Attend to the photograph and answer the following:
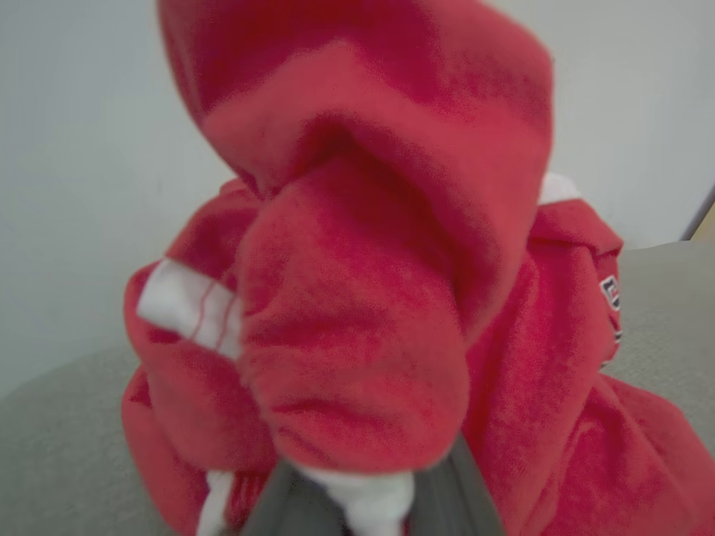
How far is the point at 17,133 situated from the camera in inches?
9.24

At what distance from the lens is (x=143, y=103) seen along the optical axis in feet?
0.838

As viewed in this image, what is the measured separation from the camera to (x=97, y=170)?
0.863 ft

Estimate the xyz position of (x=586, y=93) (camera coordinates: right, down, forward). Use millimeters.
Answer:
(268, -206, 417)

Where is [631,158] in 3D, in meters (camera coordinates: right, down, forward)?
(0.404, -0.163, 0.512)

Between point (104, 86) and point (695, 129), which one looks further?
point (695, 129)

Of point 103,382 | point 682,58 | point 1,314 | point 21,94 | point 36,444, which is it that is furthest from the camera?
point 682,58

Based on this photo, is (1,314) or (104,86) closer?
(104,86)

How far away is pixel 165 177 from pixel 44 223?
0.087 m

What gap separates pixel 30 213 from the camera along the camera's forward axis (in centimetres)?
25.8

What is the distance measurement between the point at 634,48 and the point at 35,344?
681 millimetres

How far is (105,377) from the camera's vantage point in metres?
0.176

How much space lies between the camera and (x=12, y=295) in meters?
0.276

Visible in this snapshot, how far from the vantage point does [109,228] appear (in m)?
0.284

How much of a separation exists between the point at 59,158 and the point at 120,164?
0.034m

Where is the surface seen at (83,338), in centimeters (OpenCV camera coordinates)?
(-23.4, 6.0, 31.7)

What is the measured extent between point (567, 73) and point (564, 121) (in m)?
0.053

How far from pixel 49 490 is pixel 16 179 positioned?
0.211 metres

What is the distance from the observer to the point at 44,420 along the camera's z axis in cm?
16.0

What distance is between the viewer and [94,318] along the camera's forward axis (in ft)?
1.027

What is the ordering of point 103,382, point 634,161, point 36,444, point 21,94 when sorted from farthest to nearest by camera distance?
point 634,161 > point 21,94 > point 103,382 > point 36,444

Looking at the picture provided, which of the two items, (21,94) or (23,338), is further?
(23,338)

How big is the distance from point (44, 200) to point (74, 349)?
5.30 inches
